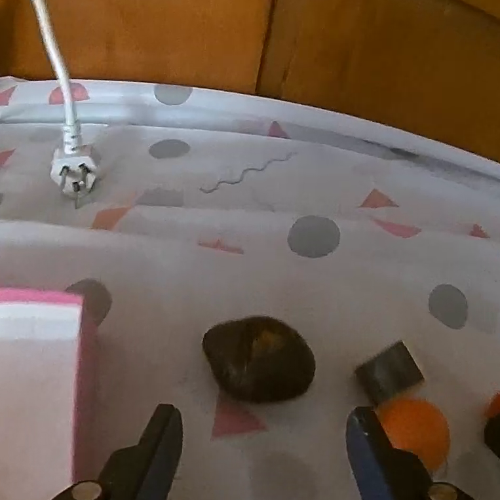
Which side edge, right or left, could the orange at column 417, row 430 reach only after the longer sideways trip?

left

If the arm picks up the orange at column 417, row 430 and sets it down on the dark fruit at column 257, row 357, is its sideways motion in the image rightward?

no

